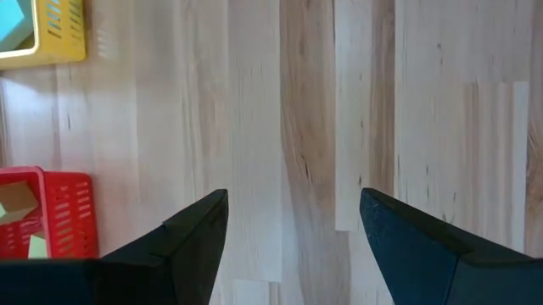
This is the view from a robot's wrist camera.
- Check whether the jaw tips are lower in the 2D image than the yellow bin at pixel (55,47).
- yes
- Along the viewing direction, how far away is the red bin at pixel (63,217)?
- approx. 8.9 in
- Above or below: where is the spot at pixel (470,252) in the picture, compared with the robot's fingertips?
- below
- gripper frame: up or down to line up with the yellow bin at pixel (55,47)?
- up
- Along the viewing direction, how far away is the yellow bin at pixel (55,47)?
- approx. 8.8 in
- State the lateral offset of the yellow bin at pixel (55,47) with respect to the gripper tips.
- left 7.4 in
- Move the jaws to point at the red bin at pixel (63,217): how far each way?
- left 7.3 in / down 2.8 in
